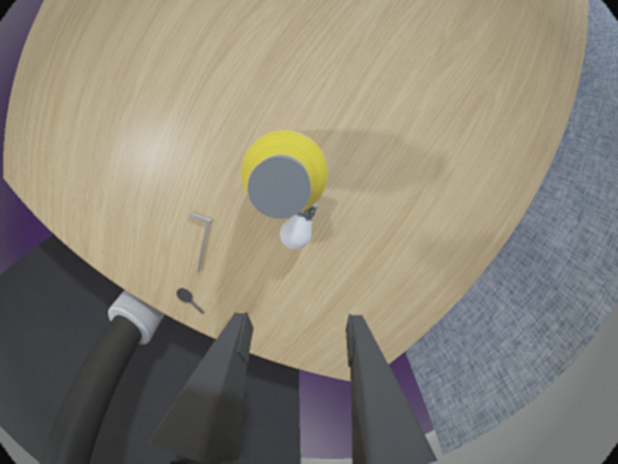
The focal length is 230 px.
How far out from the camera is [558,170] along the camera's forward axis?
0.33 m

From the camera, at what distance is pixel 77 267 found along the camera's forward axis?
0.43m

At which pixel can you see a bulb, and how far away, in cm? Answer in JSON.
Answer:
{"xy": [298, 228], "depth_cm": 21.6}

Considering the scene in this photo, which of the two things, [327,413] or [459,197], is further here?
[327,413]

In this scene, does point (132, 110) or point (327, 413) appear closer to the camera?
point (132, 110)

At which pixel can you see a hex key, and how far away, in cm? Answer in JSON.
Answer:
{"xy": [204, 237], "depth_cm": 24.0}

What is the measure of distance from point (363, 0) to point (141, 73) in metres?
0.24

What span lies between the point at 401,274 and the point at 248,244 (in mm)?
192

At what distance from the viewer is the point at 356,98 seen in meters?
0.19

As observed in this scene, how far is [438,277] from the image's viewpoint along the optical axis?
11.18 inches

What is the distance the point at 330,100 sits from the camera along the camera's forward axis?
0.19 meters

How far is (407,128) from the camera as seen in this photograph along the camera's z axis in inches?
8.02

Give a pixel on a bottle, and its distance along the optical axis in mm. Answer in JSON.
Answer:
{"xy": [284, 175], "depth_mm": 104}

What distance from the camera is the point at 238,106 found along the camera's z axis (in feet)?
0.62

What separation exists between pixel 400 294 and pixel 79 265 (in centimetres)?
82.2

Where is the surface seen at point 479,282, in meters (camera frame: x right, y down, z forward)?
(0.443, 0.130, 0.479)

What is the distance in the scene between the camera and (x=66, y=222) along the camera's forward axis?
0.737ft

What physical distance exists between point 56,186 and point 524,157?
691 mm

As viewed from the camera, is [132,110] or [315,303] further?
[315,303]

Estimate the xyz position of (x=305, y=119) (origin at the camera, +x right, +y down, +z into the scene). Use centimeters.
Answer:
(-0.3, -10.5, 19.9)
